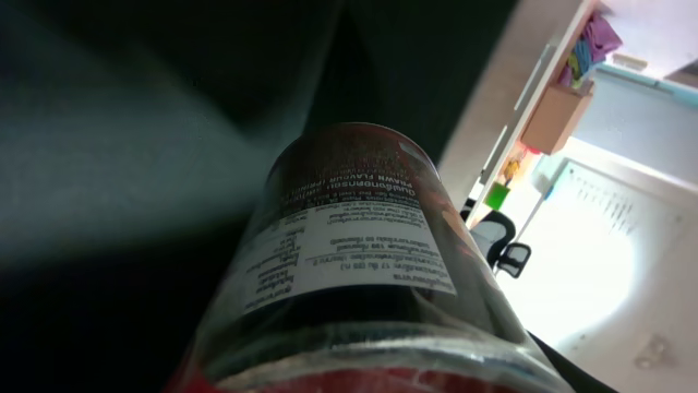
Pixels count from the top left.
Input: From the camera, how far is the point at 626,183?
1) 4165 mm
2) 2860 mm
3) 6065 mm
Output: 2
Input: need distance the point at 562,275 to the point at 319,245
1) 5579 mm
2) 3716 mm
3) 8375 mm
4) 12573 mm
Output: 2
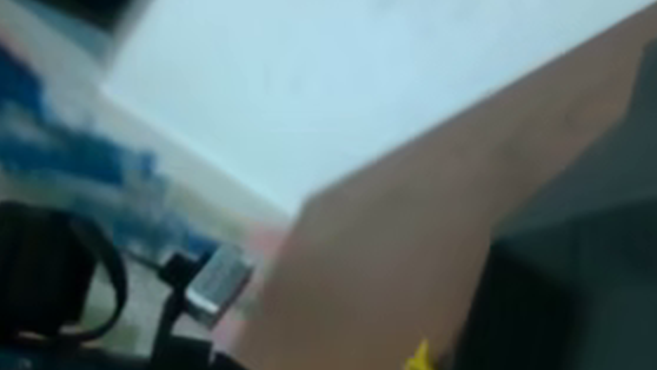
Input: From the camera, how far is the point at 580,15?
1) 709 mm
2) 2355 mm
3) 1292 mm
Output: 1
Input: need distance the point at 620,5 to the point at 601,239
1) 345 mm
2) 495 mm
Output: 1
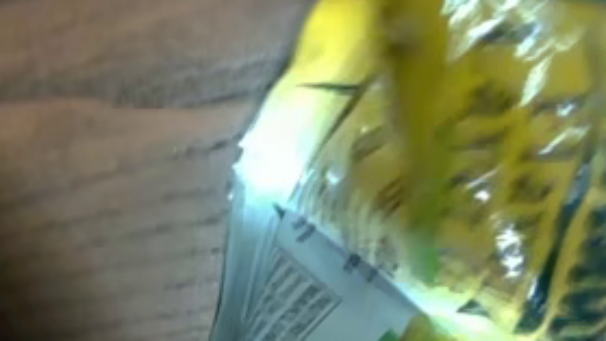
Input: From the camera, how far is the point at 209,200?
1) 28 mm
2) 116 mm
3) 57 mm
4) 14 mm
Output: 2
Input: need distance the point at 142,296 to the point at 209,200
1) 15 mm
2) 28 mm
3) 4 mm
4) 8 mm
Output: 2
